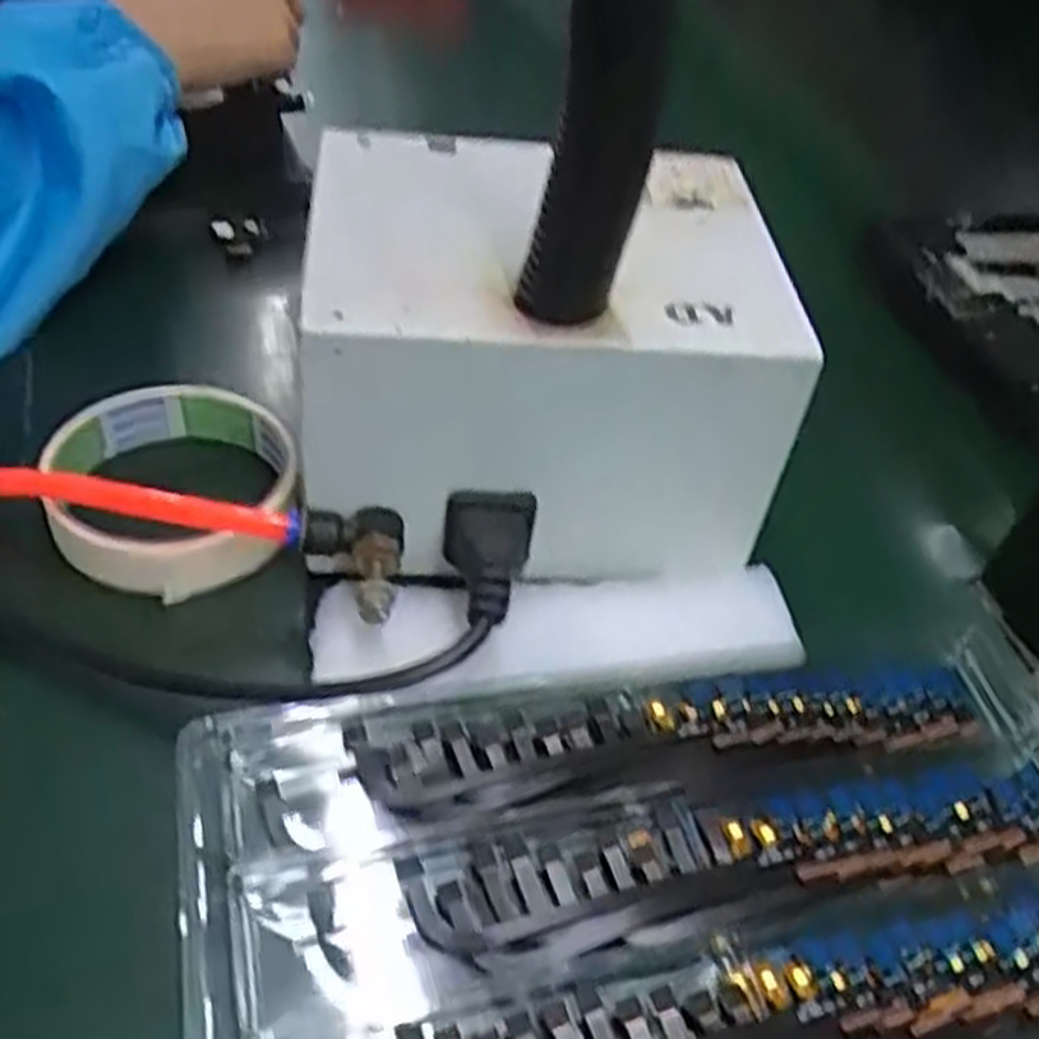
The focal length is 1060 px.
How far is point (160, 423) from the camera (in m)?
0.36
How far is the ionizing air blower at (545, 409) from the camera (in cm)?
35.4
